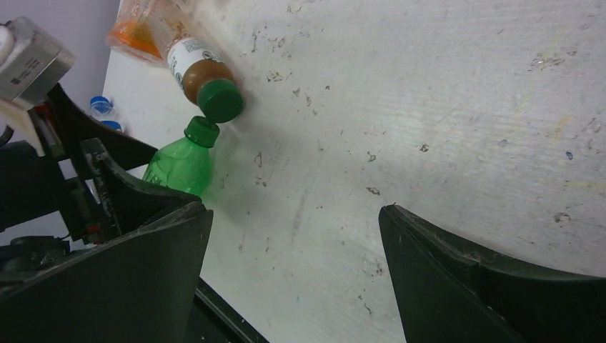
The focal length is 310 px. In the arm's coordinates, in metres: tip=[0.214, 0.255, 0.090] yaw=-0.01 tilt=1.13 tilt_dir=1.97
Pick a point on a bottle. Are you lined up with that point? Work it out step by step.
Bottle: pixel (201, 71)
Going straight down, the gripper lands at: (377, 208)
Offset right in the picture ≈ -0.152 m
Offset up in the picture ≈ 0.125 m
Picture right, in the arm's axes = (cos(yaw), sin(yaw)) = (cos(-0.01), sin(-0.01)) = (1.000, -0.010)
Picture up, in the arm's axes = (-sin(yaw), cos(yaw)) = (0.010, 1.000)
Move = offset right * picture right + offset up * picture up = -0.152 * (1.000, -0.010) + 0.125 * (0.010, 1.000) = (-0.151, 0.127) m
Target = tip + move = (0.214, 0.255) + (-0.151, 0.127) = (0.063, 0.382) m
Length of the move = sqrt((-0.151)^2 + 0.127^2) = 0.197 m
Lined up (within 0.02 m)? 0.197 >= 0.02, so no
